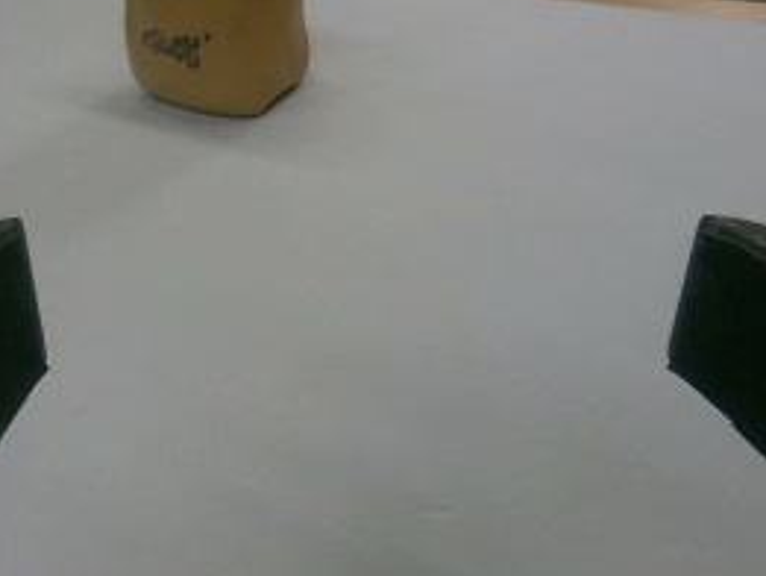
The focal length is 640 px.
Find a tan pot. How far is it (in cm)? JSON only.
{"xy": [215, 13], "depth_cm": 25.9}
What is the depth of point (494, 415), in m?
0.161
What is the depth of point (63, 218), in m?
0.237
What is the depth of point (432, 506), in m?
0.144
